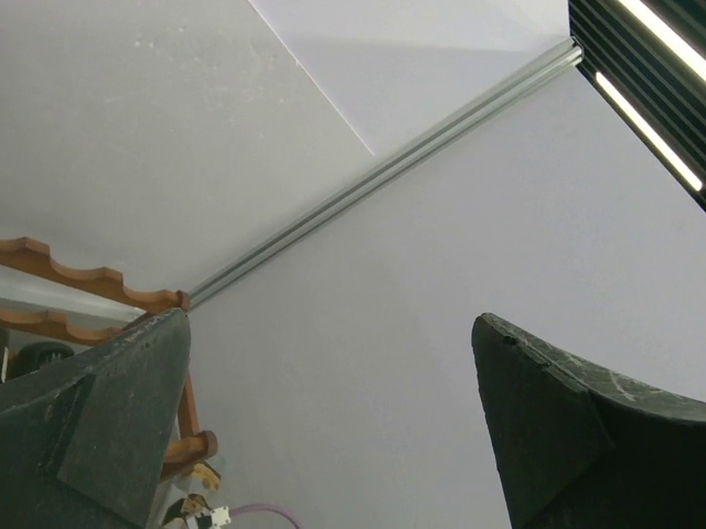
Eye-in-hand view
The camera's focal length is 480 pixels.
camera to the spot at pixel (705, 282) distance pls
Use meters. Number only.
0.650
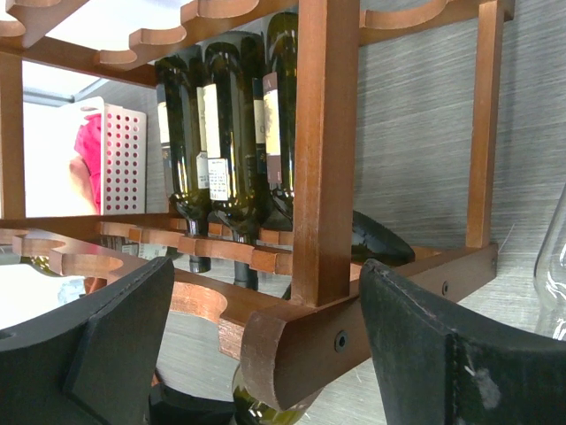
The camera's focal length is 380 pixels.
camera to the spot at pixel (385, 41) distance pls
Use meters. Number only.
0.373
